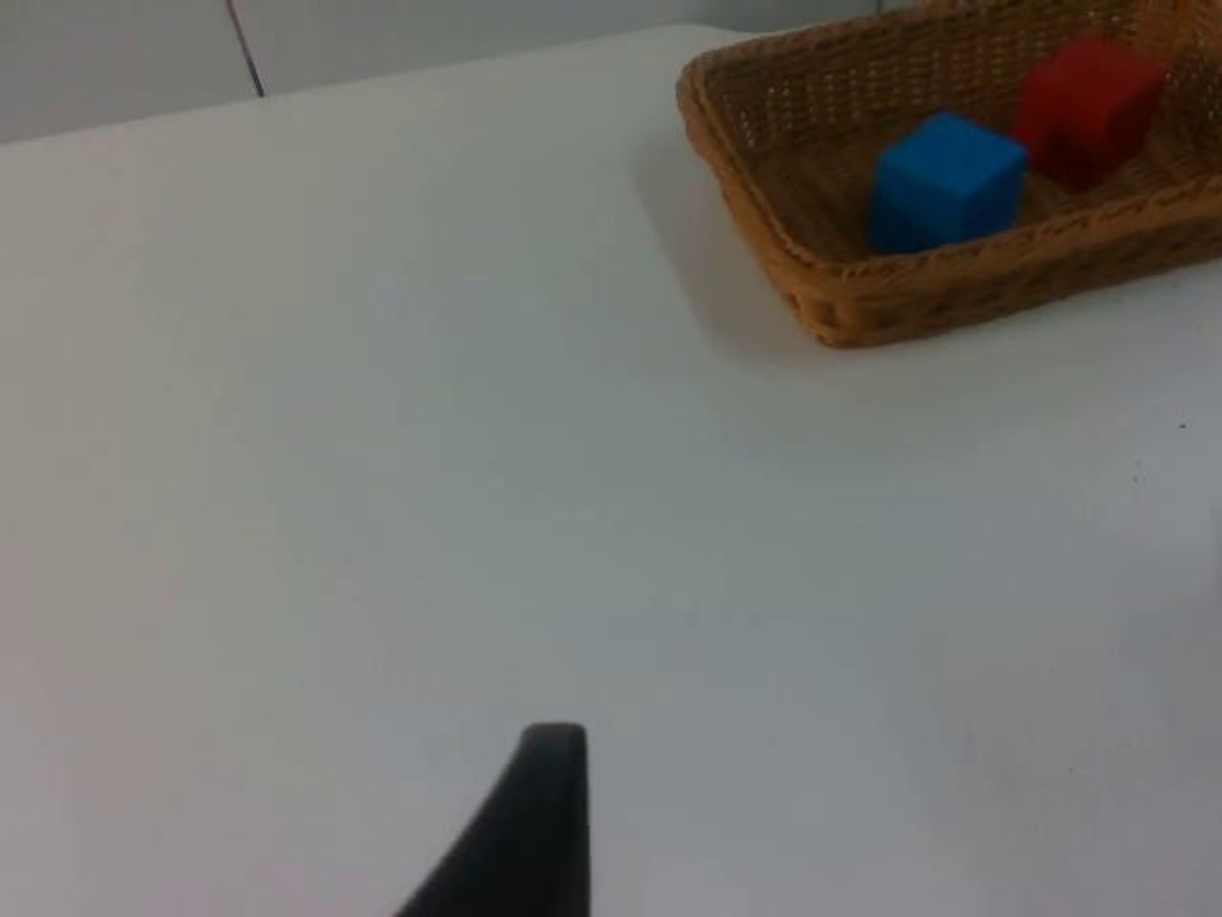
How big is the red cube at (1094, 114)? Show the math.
True size: about 6.7 cm
Edges: (1026, 86), (1144, 135)
Size in pixels = sqrt((1144 - 1026)^2 + (135 - 86)^2) = 128 px
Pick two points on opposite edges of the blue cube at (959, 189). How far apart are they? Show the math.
True size: about 7.0 cm
Edges: (875, 178), (1021, 197)
Size in pixels = sqrt((1021 - 875)^2 + (197 - 178)^2) = 147 px
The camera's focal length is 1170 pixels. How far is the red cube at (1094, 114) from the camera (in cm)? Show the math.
Distance from the camera = focal length * true size / size in pixels = 1170 * 6.7 / 128 = 61.2 cm
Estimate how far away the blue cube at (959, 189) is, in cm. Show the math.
Distance from the camera = focal length * true size / size in pixels = 1170 * 7.0 / 147 = 55.7 cm
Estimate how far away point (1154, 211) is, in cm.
50.0
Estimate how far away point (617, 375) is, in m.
0.550
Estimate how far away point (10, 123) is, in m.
0.695
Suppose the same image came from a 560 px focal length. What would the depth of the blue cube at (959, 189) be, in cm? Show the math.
Distance from the camera = focal length * true size / size in pixels = 560 * 7.0 / 147 = 26.7 cm
